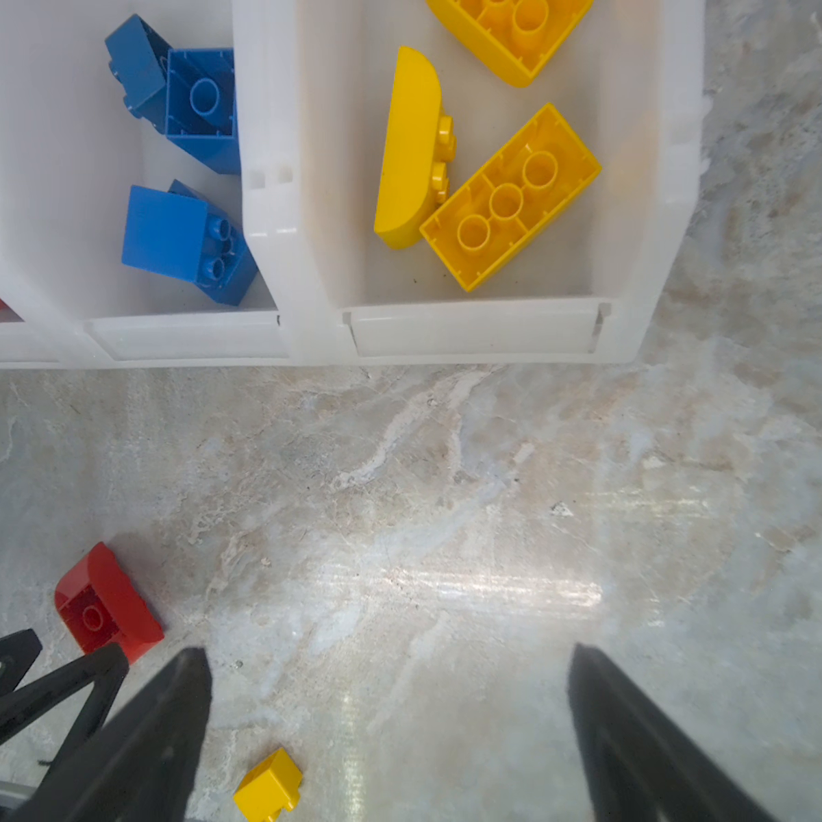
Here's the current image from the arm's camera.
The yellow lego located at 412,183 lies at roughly 18 centimeters from the camera.
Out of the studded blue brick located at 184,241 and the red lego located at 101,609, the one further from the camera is the red lego.
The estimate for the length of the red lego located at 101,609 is 6 centimeters.
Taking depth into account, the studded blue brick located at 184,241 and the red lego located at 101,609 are 19 centimeters apart.
